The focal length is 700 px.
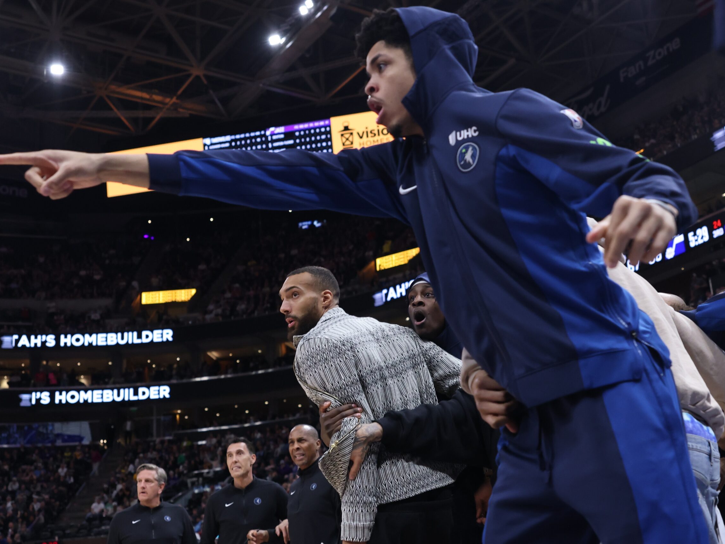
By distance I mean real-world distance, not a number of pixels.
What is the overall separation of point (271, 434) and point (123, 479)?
4.83 metres

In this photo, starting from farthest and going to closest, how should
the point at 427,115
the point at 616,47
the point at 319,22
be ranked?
1. the point at 616,47
2. the point at 319,22
3. the point at 427,115

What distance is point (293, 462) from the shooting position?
18361mm

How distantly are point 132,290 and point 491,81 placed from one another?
1779cm

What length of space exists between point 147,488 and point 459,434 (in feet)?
16.8

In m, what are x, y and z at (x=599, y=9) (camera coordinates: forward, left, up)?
(21.79, -7.31, 8.08)

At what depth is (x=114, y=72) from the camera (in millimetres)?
22037

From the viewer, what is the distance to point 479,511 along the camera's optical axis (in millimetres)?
2919

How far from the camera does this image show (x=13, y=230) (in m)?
31.7

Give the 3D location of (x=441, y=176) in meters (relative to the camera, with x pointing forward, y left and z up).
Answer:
(1.70, -0.19, 0.23)

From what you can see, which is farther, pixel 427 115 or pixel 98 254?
pixel 98 254

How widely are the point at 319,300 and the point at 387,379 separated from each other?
1.81ft

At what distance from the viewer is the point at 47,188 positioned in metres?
1.72

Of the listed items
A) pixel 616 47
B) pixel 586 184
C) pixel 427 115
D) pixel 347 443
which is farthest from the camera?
pixel 616 47

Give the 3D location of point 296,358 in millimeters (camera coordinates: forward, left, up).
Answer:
(2761, 261, -338)

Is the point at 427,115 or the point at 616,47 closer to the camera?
the point at 427,115

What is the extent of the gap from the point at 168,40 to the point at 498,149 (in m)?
25.5

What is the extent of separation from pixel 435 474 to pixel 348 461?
0.43m

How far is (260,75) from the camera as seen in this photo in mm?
22882

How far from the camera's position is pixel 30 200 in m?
29.7

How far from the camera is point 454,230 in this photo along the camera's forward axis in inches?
64.6

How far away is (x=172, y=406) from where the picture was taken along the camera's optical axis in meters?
28.6

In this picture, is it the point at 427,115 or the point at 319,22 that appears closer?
the point at 427,115
